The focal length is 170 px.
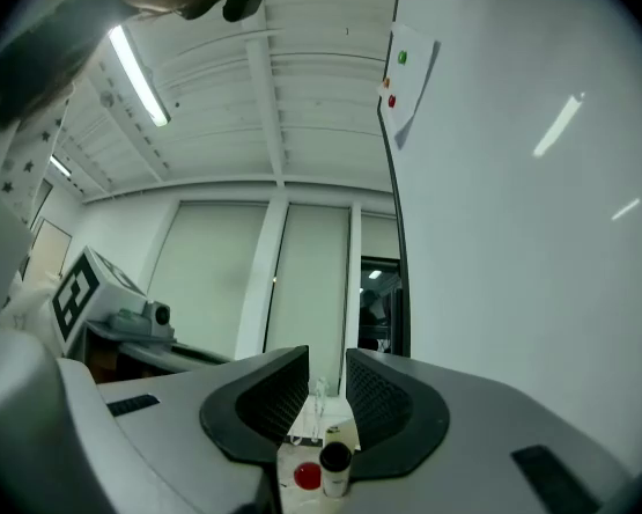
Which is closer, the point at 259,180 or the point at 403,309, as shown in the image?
the point at 403,309

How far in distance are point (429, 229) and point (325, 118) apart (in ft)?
5.753

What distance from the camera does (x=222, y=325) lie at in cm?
167.2

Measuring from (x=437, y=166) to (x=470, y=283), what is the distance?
0.445 feet

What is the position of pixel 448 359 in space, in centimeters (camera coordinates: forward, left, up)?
(12.5, -11.6, -9.4)

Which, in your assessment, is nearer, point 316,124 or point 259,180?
point 316,124

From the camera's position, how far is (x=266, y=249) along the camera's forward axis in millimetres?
1808

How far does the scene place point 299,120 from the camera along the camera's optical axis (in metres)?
1.443

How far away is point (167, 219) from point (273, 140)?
189.0 centimetres

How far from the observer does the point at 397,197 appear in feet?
0.984

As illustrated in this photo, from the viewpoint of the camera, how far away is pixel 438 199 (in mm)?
166

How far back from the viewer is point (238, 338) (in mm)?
1525

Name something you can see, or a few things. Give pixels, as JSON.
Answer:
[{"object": "red marker", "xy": [303, 474]}, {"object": "black-capped marker", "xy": [336, 461]}]

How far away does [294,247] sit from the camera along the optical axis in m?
1.950

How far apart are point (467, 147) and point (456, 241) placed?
8.7cm

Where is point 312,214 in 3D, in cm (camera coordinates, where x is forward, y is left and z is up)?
(207.0, 9.8, 50.9)

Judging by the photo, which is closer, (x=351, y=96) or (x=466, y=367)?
(x=466, y=367)

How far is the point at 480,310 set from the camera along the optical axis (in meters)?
0.100
